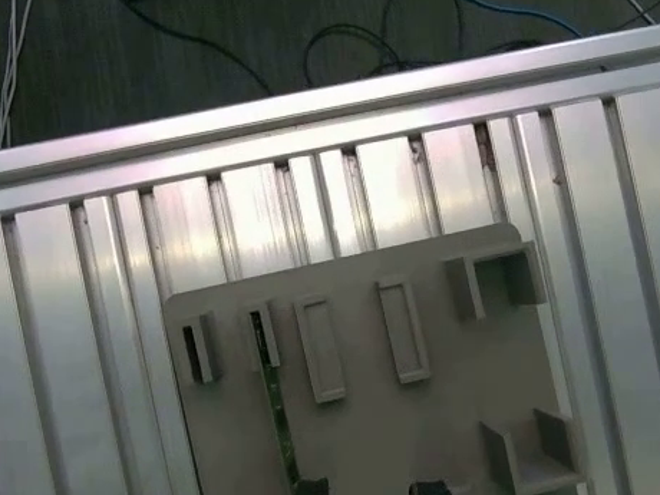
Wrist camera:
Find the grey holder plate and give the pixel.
(452, 409)
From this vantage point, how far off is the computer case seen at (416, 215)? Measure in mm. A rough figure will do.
The camera can't see the computer case from here.
